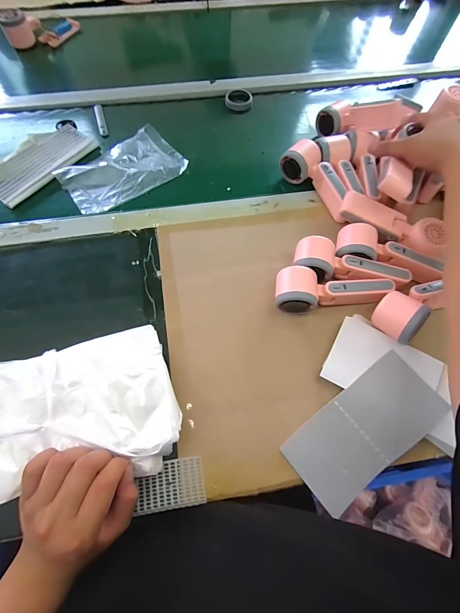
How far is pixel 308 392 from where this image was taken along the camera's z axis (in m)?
0.38

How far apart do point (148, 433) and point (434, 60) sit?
4.810 feet

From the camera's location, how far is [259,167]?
558mm

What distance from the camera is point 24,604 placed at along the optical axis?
0.848 ft

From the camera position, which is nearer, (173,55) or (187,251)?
(187,251)

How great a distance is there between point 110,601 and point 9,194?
599 mm

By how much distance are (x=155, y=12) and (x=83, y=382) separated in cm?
100.6

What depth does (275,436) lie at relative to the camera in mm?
369

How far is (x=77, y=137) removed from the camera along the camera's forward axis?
566 mm

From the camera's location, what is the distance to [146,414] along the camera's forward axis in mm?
331

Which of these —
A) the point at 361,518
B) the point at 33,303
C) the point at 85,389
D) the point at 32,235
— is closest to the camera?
the point at 85,389

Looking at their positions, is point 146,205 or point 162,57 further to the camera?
point 162,57

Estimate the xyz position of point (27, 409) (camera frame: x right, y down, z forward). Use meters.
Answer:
(-0.219, 0.111, 0.311)

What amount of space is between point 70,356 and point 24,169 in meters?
0.41

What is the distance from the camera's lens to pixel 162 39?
984mm

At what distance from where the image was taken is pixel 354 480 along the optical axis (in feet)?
1.13

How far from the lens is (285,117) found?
609 mm

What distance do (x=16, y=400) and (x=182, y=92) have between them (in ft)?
2.09

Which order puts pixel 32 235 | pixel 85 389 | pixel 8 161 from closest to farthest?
1. pixel 85 389
2. pixel 32 235
3. pixel 8 161

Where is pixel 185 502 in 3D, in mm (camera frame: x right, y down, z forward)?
(-52, 231, 339)

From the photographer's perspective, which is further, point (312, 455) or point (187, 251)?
point (187, 251)

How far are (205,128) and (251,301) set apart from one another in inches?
15.23

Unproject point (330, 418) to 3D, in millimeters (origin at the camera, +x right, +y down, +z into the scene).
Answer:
(129, 144, 369)
